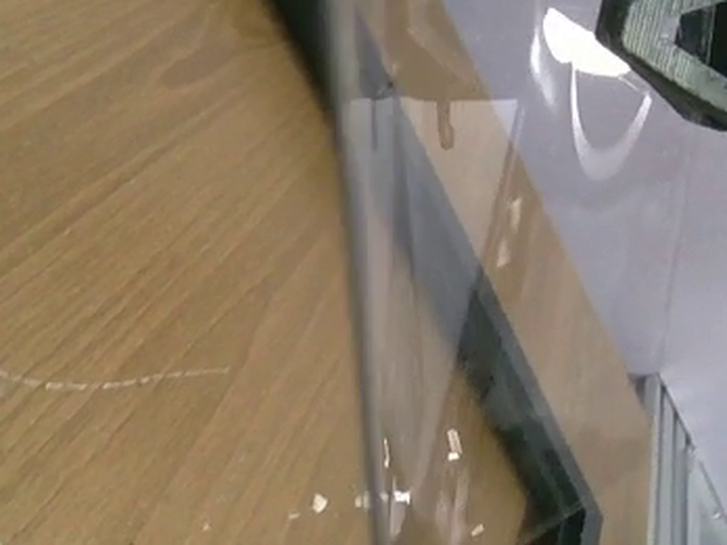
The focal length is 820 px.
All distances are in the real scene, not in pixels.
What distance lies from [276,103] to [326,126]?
3.4cm

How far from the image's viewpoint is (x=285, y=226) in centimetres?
29.8

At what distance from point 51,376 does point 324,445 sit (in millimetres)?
106

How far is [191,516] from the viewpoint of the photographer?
216mm

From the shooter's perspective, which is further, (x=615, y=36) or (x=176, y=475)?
(x=615, y=36)

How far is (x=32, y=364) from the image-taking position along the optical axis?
19.2 centimetres

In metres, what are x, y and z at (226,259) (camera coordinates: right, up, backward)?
(-0.044, 0.004, -0.264)

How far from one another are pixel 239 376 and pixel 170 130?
0.081 metres

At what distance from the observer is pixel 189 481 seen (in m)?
0.220

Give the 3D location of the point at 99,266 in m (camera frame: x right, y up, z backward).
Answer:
(-0.070, 0.001, -0.219)

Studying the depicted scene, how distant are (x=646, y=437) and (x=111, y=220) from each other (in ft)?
1.629

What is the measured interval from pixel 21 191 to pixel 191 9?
0.376 ft

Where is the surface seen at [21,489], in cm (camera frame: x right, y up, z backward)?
(-7.5, -4.8, -17.9)

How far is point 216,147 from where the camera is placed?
0.280 metres

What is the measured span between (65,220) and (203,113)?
80 millimetres

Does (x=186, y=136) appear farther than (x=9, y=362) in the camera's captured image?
Yes

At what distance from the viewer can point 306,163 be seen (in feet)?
1.065

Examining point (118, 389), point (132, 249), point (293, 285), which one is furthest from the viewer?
point (293, 285)

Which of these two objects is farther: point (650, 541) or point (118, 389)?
point (650, 541)

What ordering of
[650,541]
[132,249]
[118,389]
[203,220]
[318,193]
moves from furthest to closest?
[650,541], [318,193], [203,220], [132,249], [118,389]

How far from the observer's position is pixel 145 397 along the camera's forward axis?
218 millimetres

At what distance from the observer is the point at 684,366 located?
0.671 metres

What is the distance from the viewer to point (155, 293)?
0.766 ft
